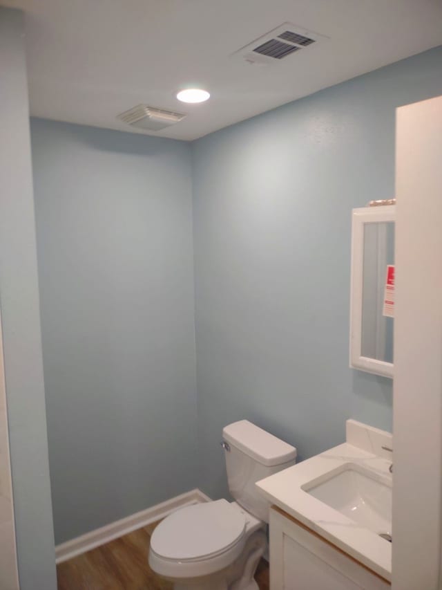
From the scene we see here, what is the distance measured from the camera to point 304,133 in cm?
200

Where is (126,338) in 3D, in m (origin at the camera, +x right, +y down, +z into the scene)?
(-0.57, 0.26, 2.61)

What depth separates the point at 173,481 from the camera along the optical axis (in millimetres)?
2908

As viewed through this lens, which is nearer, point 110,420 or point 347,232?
point 347,232

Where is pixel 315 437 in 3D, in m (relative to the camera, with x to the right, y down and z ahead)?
(0.46, 0.70, 2.10)

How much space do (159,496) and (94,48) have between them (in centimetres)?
259

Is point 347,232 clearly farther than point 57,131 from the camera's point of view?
No

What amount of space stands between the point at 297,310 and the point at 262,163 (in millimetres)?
789

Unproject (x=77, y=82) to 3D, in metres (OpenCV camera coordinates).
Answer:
(-0.59, -0.87, 1.75)

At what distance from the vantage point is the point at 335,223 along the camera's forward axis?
1.91 metres

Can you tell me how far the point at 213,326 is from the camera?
273cm

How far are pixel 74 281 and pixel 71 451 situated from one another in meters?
0.98

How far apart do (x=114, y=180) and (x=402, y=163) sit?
1.87 metres

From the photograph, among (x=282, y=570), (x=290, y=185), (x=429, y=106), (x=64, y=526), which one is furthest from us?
(x=64, y=526)

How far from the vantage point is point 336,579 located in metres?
1.39

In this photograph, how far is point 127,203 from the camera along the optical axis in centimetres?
254

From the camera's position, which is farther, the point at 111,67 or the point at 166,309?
the point at 166,309

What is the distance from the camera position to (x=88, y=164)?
2396mm

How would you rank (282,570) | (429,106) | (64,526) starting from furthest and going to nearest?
(64,526) > (282,570) > (429,106)

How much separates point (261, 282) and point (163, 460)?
4.62 ft

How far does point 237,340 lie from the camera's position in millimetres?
2537

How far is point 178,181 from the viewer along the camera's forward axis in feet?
9.00

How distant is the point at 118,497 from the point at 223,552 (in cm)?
102
